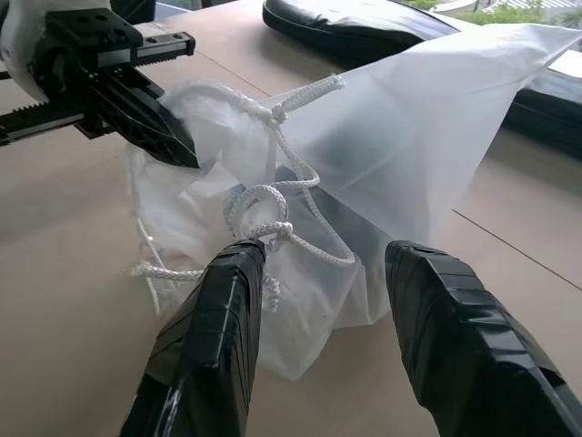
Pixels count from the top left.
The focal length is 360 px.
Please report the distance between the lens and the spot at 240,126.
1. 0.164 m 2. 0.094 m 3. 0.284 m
1
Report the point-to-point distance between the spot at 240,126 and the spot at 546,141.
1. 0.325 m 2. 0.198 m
1
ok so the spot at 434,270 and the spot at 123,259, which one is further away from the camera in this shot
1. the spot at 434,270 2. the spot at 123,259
2
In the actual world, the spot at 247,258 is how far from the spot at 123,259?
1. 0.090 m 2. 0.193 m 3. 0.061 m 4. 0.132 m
2
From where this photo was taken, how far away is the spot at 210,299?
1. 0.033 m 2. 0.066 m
2
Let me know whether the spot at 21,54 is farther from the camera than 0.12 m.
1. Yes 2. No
1
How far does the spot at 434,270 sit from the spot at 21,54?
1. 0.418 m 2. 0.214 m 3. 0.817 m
2
